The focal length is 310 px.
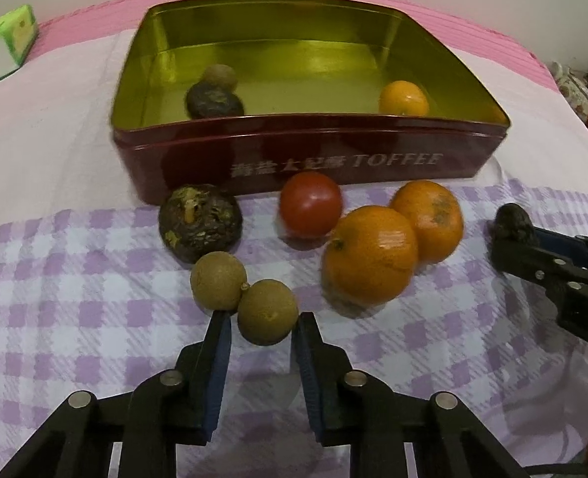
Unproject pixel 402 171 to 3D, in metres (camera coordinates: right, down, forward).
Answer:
(0.065, -0.040, 0.170)

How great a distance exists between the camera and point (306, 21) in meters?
0.23

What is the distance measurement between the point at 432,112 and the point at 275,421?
246 millimetres

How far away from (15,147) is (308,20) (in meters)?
0.28

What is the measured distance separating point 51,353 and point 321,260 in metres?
0.14

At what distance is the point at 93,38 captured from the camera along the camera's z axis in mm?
235

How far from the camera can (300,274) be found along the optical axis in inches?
5.59

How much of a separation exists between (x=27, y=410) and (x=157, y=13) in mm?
289

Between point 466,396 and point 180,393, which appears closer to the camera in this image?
point 180,393

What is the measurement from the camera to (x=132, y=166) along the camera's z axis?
12.1 centimetres

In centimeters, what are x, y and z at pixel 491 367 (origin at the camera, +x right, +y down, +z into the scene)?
(11.2, 6.9, 13.2)

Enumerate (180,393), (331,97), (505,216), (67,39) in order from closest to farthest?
(180,393) → (505,216) → (331,97) → (67,39)

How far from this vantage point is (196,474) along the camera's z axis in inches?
3.67

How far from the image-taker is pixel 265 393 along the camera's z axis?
0.376 feet

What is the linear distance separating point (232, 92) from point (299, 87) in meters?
0.05

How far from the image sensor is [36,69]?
0.20 m

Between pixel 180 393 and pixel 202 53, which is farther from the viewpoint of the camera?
pixel 202 53

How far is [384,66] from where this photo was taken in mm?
248

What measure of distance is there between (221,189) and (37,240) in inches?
4.44

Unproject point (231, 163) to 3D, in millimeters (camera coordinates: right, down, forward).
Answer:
(-28, -35, 134)

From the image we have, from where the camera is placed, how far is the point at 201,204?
0.409 feet

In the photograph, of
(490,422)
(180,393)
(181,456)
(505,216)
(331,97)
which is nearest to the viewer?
(180,393)

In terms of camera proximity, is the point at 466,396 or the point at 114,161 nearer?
the point at 466,396
